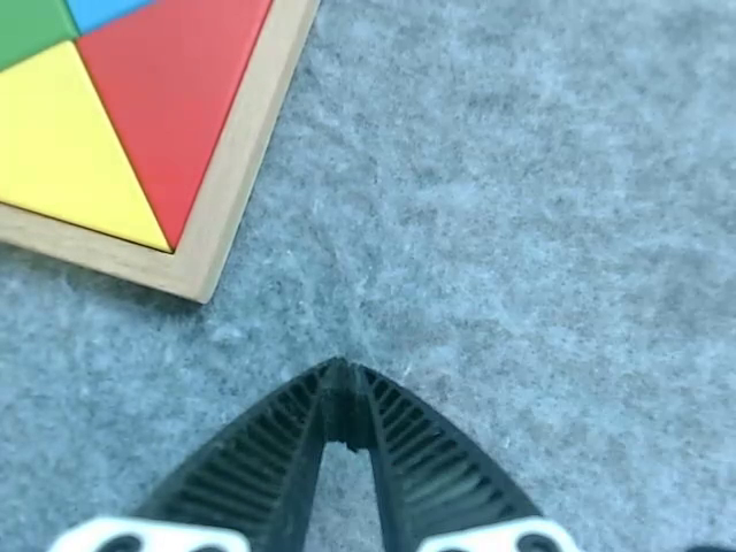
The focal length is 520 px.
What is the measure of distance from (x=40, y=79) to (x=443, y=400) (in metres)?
0.138

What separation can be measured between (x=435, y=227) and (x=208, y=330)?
0.067 metres

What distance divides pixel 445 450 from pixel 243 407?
0.200 feet

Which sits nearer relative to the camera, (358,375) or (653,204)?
(358,375)

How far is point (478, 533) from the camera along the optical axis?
76 mm

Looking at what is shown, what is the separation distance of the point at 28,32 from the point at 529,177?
0.144 m

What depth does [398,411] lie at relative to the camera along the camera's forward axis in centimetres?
10.6

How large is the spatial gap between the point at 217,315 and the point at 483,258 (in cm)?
7.3

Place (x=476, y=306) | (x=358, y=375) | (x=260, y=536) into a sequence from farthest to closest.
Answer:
(x=476, y=306)
(x=358, y=375)
(x=260, y=536)

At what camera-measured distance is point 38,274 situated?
14.0 cm

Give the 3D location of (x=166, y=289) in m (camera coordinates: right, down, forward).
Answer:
(-0.054, 0.003, 0.132)

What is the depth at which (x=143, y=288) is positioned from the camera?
13.9 centimetres

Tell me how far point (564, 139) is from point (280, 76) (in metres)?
0.080

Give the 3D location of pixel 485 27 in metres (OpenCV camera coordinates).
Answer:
(0.031, -0.073, 0.152)

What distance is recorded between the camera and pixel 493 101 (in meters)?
0.148

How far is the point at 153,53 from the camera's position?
0.464ft

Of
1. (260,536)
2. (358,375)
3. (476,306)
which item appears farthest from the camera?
(476,306)

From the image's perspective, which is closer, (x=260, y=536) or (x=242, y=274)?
(x=260, y=536)

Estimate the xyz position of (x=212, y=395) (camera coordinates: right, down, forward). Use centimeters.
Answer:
(-4.4, 3.1, 13.4)

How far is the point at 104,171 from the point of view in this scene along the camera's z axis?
0.136m

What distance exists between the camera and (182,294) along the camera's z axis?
13.1 centimetres

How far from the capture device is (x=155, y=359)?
13.6 cm
